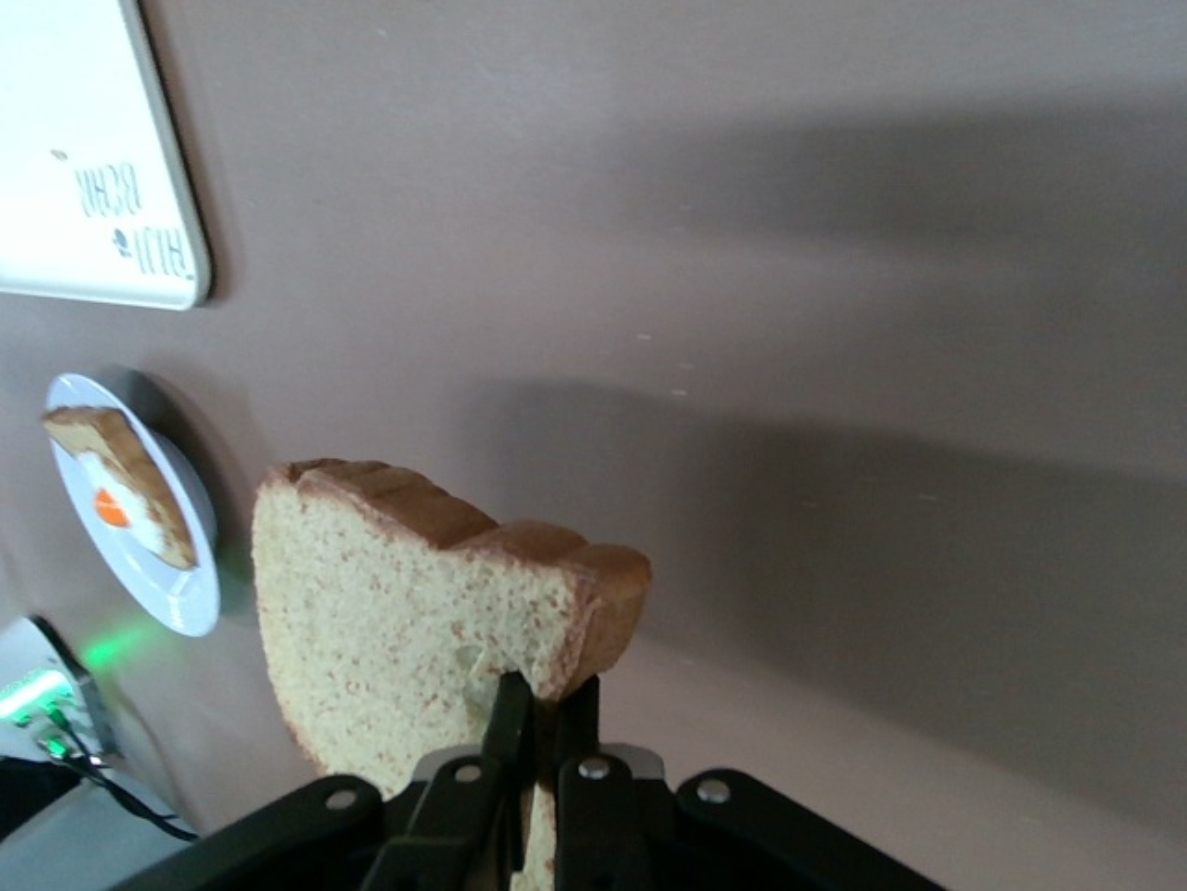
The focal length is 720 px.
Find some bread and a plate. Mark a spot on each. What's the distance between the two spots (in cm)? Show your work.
Bread: at (101, 437), depth ≈ 47.1 cm
Plate: at (178, 598), depth ≈ 57.3 cm
Difference across the image ≈ 12.9 cm
Depth difference = 57.3 − 47.1 = 10.2 cm
Total distance = √(difference across the image² + depth difference²) = √(12.9² + 10.2²) = 16.4 cm
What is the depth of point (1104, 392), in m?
0.194
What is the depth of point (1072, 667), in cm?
22.5
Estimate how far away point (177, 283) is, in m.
0.439
